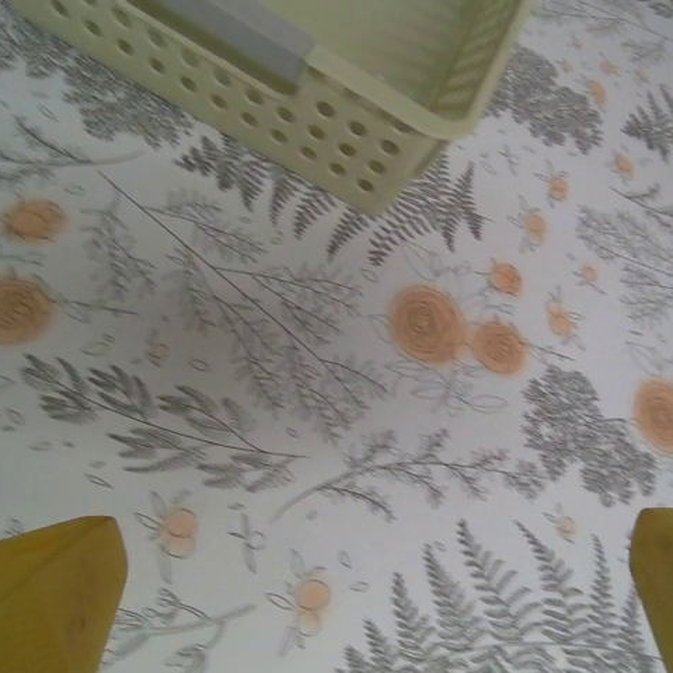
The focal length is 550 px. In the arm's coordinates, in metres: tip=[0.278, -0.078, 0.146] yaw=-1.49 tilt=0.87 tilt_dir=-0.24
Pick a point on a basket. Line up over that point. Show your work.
Basket: at (351, 91)
Spot straight below the gripper: (254, 541)
Offset right in the picture: about 0.012 m
Offset up in the picture: about 0.153 m
Picture right, in the arm's axes = (cos(yaw), sin(yaw)) = (cos(-1.49), sin(-1.49)) = (0.081, -0.997)
Picture up, in the arm's axes = (-sin(yaw), cos(yaw)) = (0.997, 0.081)
Move = offset right * picture right + offset up * picture up = 0.012 * (0.081, -0.997) + 0.153 * (0.997, 0.081) = (0.154, 0.000) m
New position = tip + move = (0.278, -0.078) + (0.154, 0.000) = (0.432, -0.078) m
Distance to move = sqrt(0.154^2 + 0.000^2) = 0.154 m
Lined up before the move (within 0.02 m)? 0.154 >= 0.02, so no
